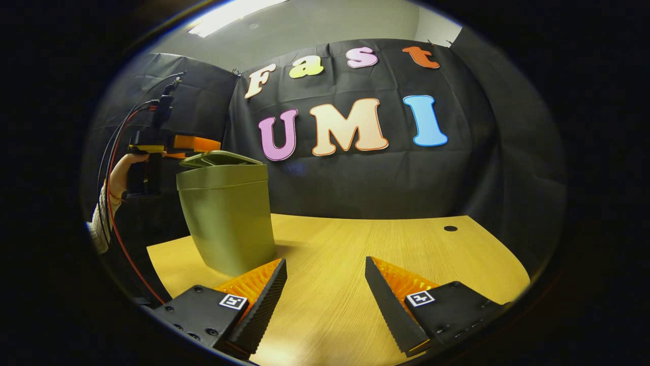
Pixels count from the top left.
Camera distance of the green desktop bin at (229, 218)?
25.9 cm from the camera.
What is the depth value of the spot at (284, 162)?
The camera is 84.7 cm from the spot at (284, 162).
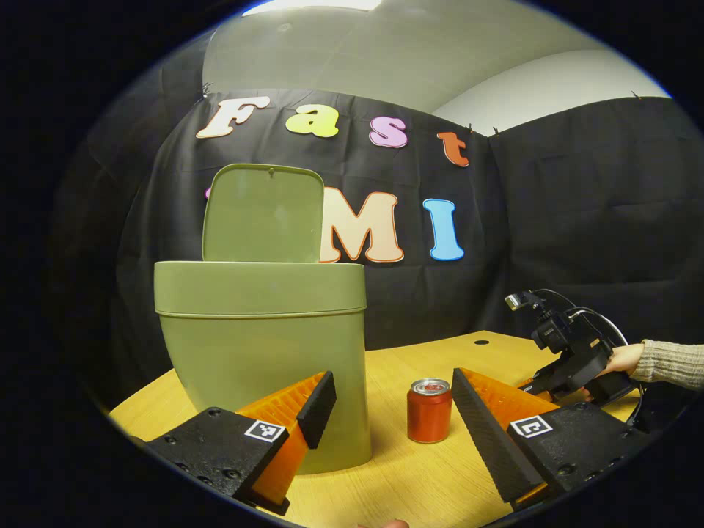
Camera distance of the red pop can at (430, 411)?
20.5 cm from the camera.
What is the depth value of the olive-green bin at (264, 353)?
The camera is 14.0 cm from the olive-green bin at (264, 353).
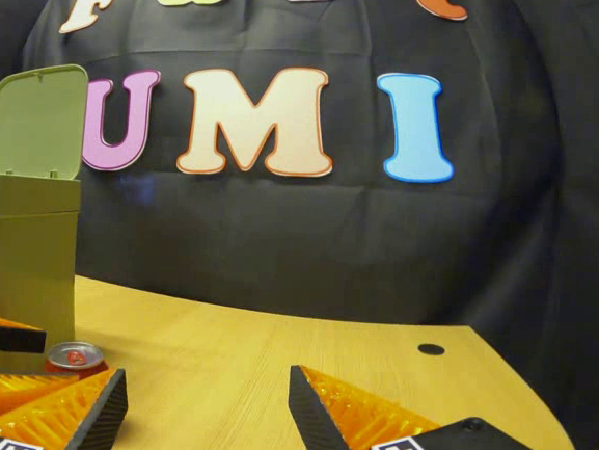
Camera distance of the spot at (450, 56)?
74.2 cm from the camera.
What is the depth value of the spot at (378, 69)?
The camera is 74.0 cm from the spot at (378, 69).
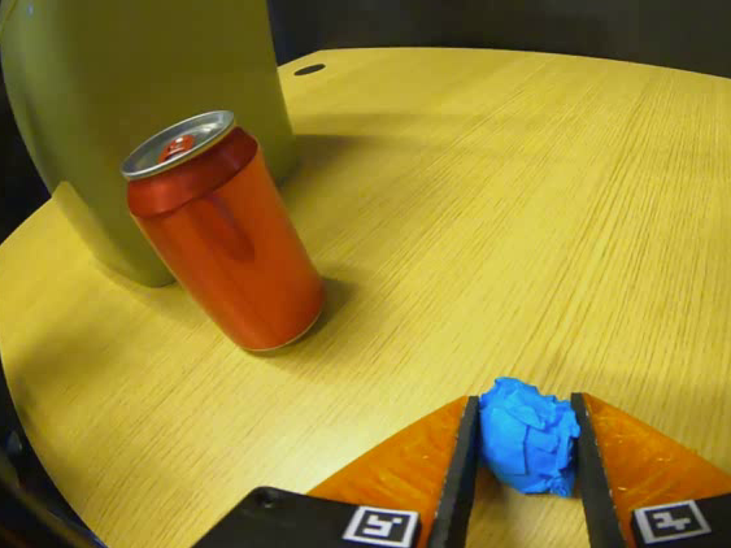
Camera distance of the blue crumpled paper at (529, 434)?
11.3 cm from the camera.
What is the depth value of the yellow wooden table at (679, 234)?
The camera is 17.2 cm from the yellow wooden table at (679, 234).
